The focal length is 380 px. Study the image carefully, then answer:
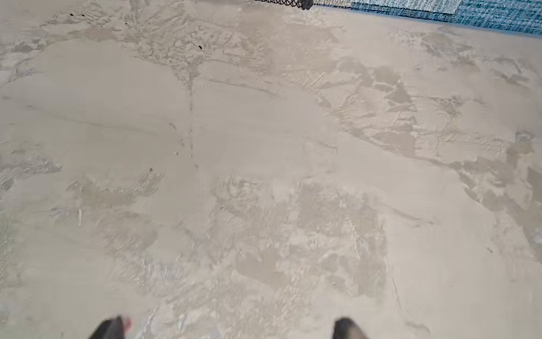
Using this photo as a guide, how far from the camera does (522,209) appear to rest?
367 mm

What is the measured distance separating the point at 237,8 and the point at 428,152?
246 millimetres

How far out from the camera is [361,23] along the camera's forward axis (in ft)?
1.453

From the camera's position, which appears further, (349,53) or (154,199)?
(349,53)

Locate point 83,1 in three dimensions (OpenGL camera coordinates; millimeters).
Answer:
(-207, 172, -377)

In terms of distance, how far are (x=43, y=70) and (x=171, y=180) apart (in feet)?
0.539

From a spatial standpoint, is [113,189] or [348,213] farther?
[348,213]

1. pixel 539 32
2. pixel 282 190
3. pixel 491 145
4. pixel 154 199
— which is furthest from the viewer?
pixel 539 32

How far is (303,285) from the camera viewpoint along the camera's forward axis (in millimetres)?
295

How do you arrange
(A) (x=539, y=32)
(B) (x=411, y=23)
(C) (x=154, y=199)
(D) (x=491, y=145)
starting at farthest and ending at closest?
(A) (x=539, y=32) > (B) (x=411, y=23) > (D) (x=491, y=145) > (C) (x=154, y=199)

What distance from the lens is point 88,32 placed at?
1.179 ft

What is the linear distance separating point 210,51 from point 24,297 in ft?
0.846

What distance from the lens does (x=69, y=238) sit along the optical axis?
272 mm

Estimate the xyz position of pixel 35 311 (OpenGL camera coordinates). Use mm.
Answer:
(-160, -89, -248)

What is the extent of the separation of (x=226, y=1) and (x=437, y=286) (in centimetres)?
33.4

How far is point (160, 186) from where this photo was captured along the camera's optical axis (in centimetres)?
30.5

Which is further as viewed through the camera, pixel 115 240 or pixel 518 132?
pixel 518 132

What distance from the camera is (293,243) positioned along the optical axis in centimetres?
30.8

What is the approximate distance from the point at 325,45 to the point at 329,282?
0.778ft

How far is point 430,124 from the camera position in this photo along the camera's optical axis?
0.392 meters

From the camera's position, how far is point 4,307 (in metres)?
0.245

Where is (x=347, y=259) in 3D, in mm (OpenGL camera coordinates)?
(57, -63, -312)

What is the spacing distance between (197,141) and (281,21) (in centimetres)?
18.0
